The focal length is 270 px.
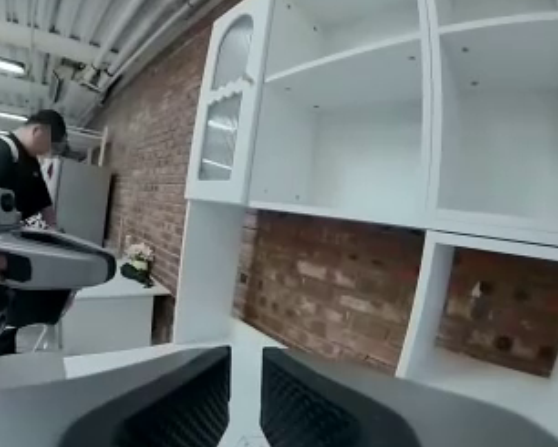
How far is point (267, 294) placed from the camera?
1033mm

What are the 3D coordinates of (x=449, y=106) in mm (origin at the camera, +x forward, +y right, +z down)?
(411, 290, -192)

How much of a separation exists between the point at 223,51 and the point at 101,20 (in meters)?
2.48

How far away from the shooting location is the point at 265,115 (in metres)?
0.67

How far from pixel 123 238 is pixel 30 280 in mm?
2405

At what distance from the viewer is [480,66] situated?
422mm

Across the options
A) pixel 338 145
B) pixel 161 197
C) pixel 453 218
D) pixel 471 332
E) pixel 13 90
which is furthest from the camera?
pixel 13 90

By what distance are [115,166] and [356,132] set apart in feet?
8.89

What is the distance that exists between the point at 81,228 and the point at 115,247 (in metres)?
0.43

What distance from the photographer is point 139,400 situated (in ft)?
0.20

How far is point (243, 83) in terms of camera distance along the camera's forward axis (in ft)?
2.24

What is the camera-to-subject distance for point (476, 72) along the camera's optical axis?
1.442ft

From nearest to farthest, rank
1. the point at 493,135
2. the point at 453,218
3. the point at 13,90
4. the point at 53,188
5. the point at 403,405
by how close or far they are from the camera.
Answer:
the point at 403,405, the point at 453,218, the point at 493,135, the point at 53,188, the point at 13,90

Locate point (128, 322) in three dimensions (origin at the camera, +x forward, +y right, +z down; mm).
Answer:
(1322, -804, 544)

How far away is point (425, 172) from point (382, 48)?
0.25 m

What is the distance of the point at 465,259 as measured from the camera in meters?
0.61

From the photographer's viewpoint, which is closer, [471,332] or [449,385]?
[449,385]

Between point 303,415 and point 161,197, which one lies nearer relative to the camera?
point 303,415

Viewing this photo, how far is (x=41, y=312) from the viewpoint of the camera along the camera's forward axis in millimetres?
190

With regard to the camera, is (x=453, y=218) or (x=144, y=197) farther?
(x=144, y=197)

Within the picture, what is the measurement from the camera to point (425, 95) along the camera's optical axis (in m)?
0.39

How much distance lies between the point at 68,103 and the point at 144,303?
13.003 ft

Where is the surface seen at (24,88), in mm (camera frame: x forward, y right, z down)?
(2998, -3950, -2130)
